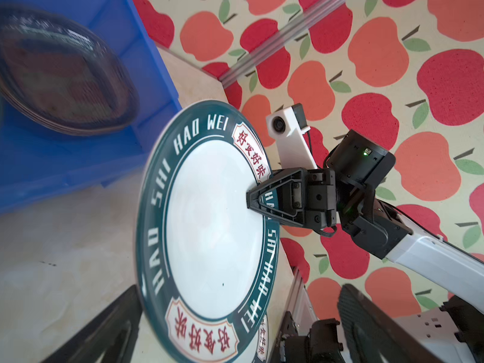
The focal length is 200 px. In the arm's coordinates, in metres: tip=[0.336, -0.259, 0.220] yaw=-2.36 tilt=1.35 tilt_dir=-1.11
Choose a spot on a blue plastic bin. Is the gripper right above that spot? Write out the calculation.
Blue plastic bin: pixel (35, 164)
Where the gripper would land: (176, 308)
Gap right in the picture ≈ -0.086 m
Gap up in the picture ≈ 0.129 m
Picture right, in the arm's axes = (cos(yaw), sin(yaw)) = (cos(-2.36), sin(-2.36)) = (-0.710, -0.704)
Picture up, in the arm's axes = (-sin(yaw), cos(yaw)) = (0.704, -0.710)
Move = gap right × picture right + gap up × picture up = -0.086 × (-0.710, -0.704) + 0.129 × (0.704, -0.710) = (0.152, -0.031) m
New position = tip + move = (0.336, -0.259) + (0.152, -0.031) = (0.488, -0.290) m
Distance to move = √(0.152² + (-0.031)²) = 0.155 m
Lined up (within 0.02 m)? 0.155 ≥ 0.02, so no
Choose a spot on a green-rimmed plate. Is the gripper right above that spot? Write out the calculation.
Green-rimmed plate: pixel (206, 245)
Where the gripper would land: (176, 308)
Gap right in the picture ≈ 0.021 m
Gap up in the picture ≈ 0.043 m
Picture right, in the arm's axes = (cos(yaw), sin(yaw)) = (cos(-2.36), sin(-2.36)) = (-0.710, -0.704)
Picture up, in the arm's axes = (-sin(yaw), cos(yaw)) = (0.704, -0.710)
Move = gap right × picture right + gap up × picture up = 0.021 × (-0.710, -0.704) + 0.043 × (0.704, -0.710) = (0.015, -0.045) m
New position = tip + move = (0.336, -0.259) + (0.015, -0.045) = (0.351, -0.304) m
Distance to move = √(0.015² + (-0.045)²) = 0.047 m
Lined up (within 0.02 m)? 0.047 ≥ 0.02, so no
